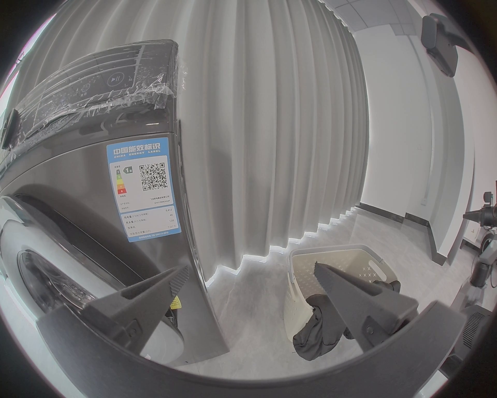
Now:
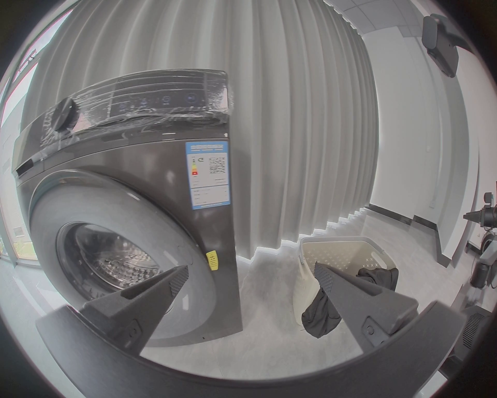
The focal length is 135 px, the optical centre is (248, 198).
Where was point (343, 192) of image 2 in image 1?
[334, 193]
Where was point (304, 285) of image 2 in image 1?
[295, 306]
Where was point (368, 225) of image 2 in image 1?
[359, 224]
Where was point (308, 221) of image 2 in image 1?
[298, 225]
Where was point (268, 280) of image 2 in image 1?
[256, 292]
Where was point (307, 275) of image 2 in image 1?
[298, 297]
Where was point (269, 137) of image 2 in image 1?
[253, 135]
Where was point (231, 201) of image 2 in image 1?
[183, 226]
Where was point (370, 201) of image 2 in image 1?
[361, 200]
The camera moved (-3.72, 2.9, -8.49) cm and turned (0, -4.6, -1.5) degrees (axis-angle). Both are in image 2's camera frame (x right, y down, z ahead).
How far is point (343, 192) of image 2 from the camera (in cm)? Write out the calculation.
In image 1: (334, 193)
Lens distortion: too large to triangulate
Depth by eye ≈ 117.4 cm
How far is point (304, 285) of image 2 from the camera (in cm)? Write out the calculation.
In image 1: (295, 306)
Lens distortion: too large to triangulate
Depth by eye ≈ 41.5 cm
